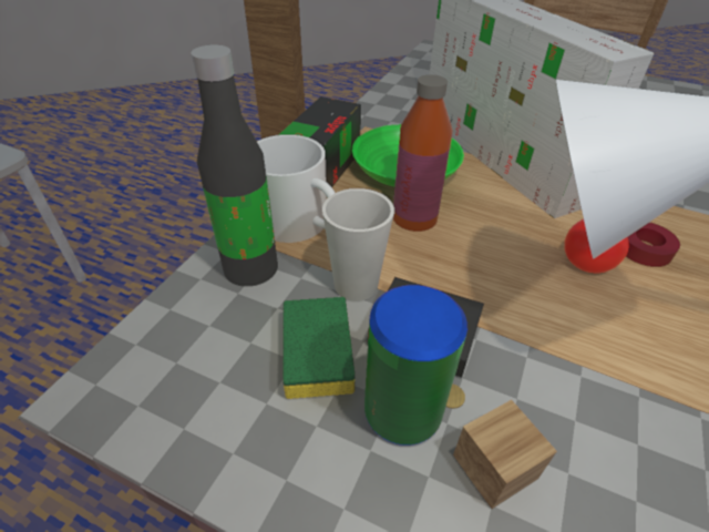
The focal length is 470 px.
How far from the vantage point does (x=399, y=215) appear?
571 mm

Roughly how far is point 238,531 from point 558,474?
24.2cm

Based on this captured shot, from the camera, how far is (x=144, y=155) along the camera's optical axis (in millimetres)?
2145

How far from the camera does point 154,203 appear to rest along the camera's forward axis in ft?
6.176

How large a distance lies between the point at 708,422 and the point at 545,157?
0.327 m

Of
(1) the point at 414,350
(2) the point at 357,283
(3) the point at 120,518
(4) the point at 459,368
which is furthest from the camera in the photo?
(3) the point at 120,518

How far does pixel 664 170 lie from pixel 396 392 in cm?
21.7

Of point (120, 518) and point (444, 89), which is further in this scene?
point (120, 518)

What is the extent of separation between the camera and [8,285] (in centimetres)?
154.4

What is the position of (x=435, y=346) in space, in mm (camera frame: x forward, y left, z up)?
(300, -52, -51)

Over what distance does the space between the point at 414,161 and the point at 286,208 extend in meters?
0.150

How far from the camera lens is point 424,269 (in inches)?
20.69

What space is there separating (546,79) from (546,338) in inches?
11.78

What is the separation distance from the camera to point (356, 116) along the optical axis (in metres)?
0.651

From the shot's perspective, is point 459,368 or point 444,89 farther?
point 444,89

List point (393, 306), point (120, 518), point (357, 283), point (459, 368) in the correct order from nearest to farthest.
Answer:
1. point (393, 306)
2. point (459, 368)
3. point (357, 283)
4. point (120, 518)

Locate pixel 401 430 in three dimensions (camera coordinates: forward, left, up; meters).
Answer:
(0.359, -0.036, -0.125)

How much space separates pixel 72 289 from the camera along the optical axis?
5.032 feet

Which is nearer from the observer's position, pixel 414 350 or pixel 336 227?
pixel 414 350

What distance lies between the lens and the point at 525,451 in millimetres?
329

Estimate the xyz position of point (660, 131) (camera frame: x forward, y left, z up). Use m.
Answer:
(0.279, -0.180, 0.079)

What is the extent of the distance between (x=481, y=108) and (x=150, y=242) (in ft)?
4.597

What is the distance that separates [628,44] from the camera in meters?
0.497
